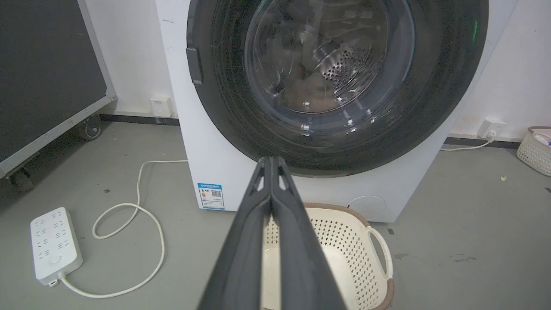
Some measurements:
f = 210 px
point (189,79) observed depth = 419 millimetres
less depth (point (63,93) vs point (304,78)) = point (304,78)
viewer distance to point (211,80) = 397 millimetres
which farther point (212,51) or point (321,183) = point (321,183)
depth reading for point (66,275) = 509 millimetres
line length point (321,183) to point (212,51) = 406 millimetres
